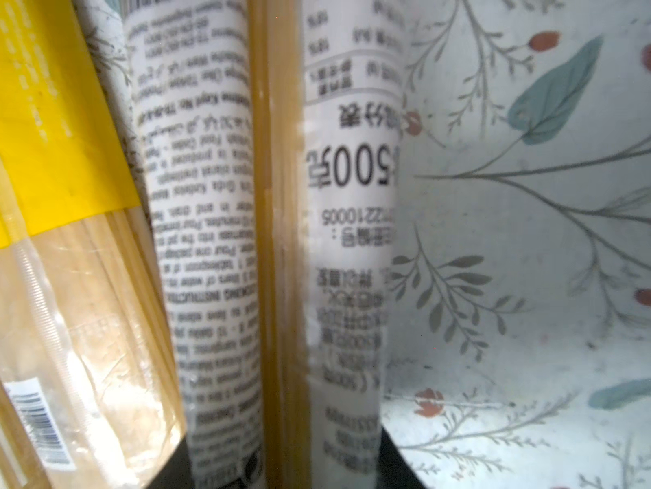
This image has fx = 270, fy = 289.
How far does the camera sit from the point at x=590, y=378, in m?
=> That's 0.115 m.
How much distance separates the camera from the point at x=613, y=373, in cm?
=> Roughly 11.5 cm.
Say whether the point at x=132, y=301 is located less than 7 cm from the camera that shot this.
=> no
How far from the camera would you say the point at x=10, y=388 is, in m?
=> 0.094 m.
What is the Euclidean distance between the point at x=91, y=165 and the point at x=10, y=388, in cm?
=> Roughly 9.1 cm.
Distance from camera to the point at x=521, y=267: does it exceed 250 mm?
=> no
